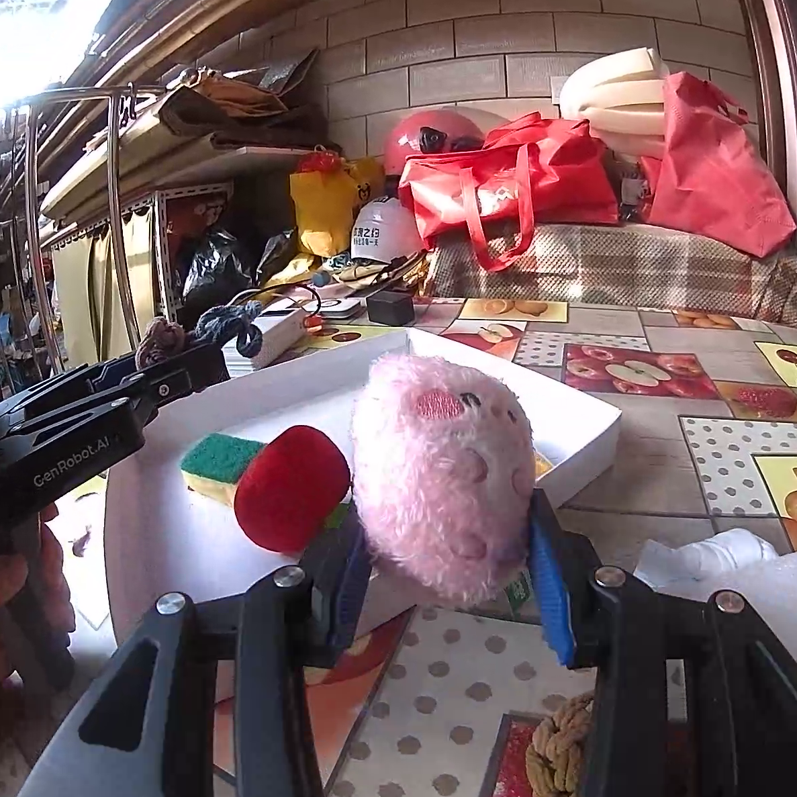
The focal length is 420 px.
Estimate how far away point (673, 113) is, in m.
0.52
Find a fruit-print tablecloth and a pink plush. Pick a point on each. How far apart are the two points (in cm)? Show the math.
Fruit-print tablecloth: pixel (723, 473), depth ≈ 24.6 cm
Pink plush: pixel (448, 473), depth ≈ 9.3 cm
Difference across the image ≈ 20.1 cm
Depth difference = 24.6 − 9.3 = 15.3 cm
Distance = √(difference across the image² + depth difference²) = √(20.1² + 15.3²) = 25.3 cm
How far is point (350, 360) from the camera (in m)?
0.40
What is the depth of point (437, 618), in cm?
17.3
